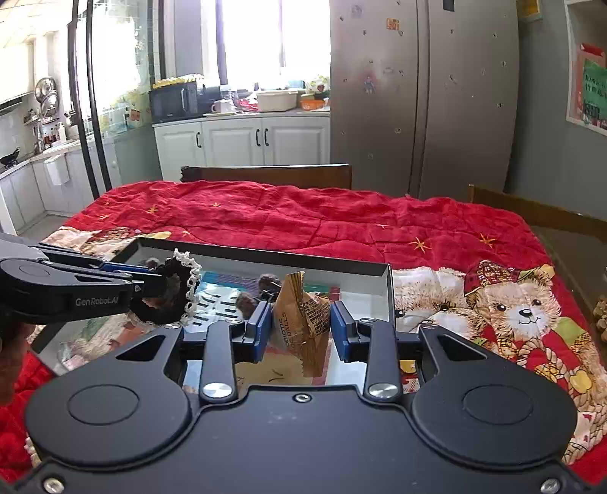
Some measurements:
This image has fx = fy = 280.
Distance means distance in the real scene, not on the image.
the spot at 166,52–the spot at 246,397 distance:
258.5 cm
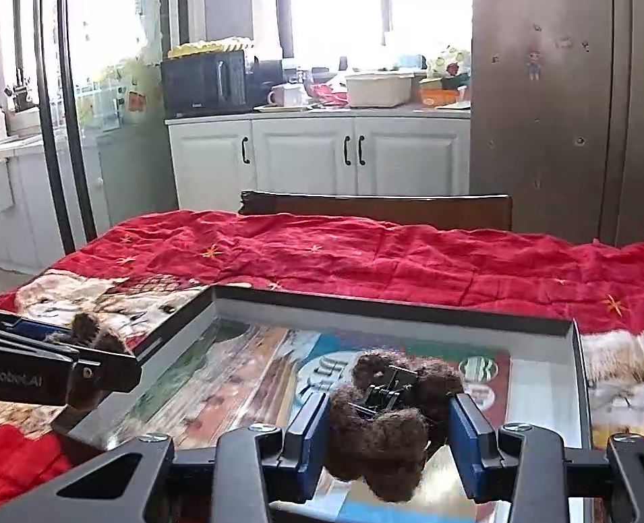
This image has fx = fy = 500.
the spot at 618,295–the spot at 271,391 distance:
34.7 cm
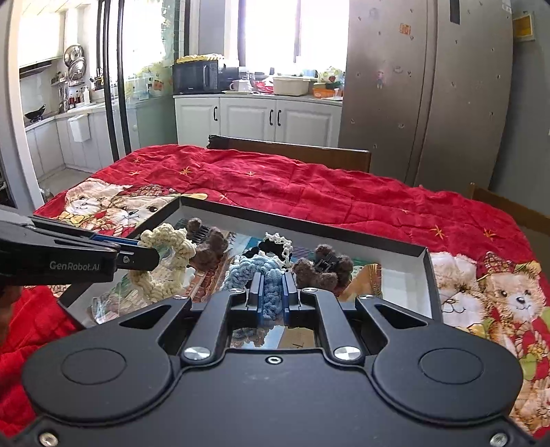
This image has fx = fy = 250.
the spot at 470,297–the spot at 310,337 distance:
20.1 cm
